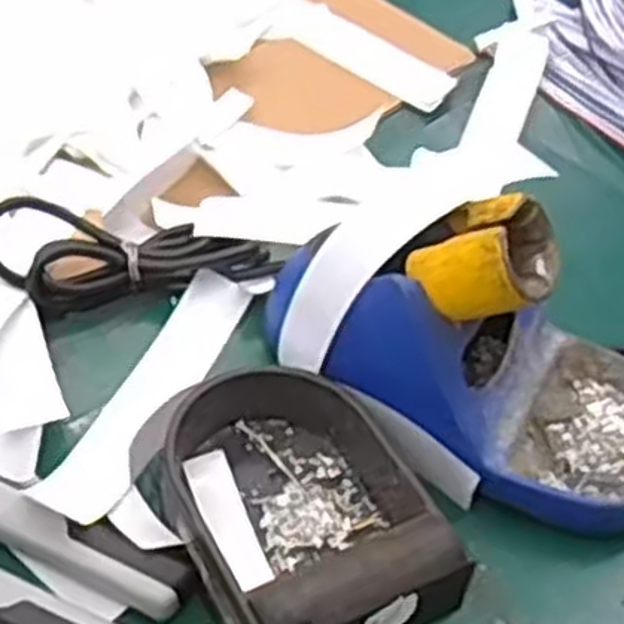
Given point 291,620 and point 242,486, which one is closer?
point 291,620

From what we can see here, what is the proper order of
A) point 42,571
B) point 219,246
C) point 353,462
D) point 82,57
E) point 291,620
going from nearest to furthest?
point 291,620 → point 42,571 → point 353,462 → point 219,246 → point 82,57

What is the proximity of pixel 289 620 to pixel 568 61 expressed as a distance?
0.355 metres

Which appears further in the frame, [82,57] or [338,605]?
[82,57]

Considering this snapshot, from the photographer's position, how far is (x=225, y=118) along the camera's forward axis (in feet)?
1.599

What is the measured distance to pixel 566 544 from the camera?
1.189 ft

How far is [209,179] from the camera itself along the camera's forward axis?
0.459 metres

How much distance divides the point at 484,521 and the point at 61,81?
273 mm

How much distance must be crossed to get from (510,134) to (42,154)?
0.711ft

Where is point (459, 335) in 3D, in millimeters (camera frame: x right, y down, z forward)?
(50, 8, 357)

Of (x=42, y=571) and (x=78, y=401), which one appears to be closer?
(x=42, y=571)

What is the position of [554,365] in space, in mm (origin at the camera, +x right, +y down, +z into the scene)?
(92, 21, 400)

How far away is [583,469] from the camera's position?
1.223ft

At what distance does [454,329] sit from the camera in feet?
1.168

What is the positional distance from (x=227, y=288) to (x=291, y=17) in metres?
0.193

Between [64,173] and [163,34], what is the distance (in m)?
0.095

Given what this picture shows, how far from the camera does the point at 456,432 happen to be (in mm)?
353

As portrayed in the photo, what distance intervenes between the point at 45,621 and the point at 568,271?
0.266 metres

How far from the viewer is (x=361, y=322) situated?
353 mm

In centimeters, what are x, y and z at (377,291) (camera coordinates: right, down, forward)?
(2.2, -0.7, 34.6)

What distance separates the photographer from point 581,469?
14.68 inches

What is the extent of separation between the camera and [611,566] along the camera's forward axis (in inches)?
14.13

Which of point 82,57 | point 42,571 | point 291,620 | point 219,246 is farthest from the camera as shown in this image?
point 82,57
